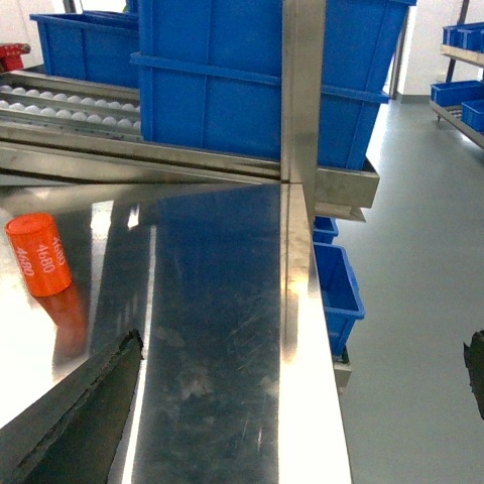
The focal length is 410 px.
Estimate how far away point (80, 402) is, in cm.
7.6
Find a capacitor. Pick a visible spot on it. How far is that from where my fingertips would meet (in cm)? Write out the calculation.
Where the fingertips would meet: pixel (301, 342), depth ≈ 10.1 cm
Capacitor: pixel (39, 255), depth ≈ 42.2 cm
Ahead = object depth − fingertip depth = 42.2 − 10.1 = 32.1 cm
Right of the fingertips ≈ -24.4 cm
Down from the fingertips ≈ -1.8 cm
Total distance = √(ahead² + right² + down²) = √(32.1² + (-24.4)² + (-1.8)²) = 40.4 cm
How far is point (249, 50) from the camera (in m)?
0.712
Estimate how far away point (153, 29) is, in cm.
70.8
